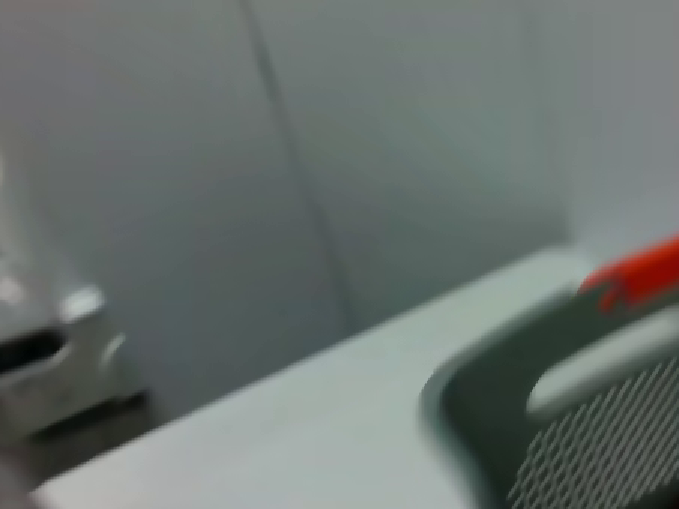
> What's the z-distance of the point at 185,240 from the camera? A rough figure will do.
30 inches
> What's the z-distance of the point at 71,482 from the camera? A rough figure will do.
29 inches
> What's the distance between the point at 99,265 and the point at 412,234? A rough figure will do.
11 inches
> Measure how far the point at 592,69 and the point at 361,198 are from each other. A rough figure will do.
9 inches
